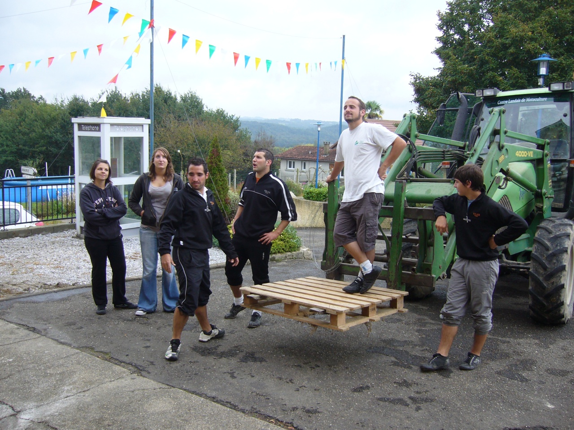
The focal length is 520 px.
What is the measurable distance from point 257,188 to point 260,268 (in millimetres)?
836

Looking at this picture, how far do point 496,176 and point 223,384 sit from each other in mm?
3461

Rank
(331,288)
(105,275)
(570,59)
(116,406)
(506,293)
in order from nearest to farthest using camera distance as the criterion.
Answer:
1. (116,406)
2. (331,288)
3. (105,275)
4. (506,293)
5. (570,59)

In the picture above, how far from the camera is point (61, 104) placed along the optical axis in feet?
156

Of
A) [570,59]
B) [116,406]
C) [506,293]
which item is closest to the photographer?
[116,406]

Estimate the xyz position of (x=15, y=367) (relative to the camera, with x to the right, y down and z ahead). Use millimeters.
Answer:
(-2304, 1296, 4438)

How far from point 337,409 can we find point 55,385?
221 cm

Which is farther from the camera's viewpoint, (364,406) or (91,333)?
(91,333)

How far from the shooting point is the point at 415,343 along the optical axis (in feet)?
17.2

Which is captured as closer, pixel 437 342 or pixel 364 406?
pixel 364 406

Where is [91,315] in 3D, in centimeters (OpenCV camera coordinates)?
(-222, 114, 593)

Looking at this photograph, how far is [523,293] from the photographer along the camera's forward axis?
7477 mm

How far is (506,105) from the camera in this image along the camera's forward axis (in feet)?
23.1

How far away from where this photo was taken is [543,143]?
6527 mm

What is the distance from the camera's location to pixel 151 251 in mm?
5977

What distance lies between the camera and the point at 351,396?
157 inches

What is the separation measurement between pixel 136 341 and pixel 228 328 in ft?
3.11

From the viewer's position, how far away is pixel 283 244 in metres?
9.96

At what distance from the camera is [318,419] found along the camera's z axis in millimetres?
3615

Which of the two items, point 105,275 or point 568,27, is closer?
point 105,275

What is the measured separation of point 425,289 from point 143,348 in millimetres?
3683

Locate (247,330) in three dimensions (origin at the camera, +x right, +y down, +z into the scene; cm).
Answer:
(-42, 122, 551)

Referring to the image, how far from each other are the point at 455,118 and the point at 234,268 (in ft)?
13.0
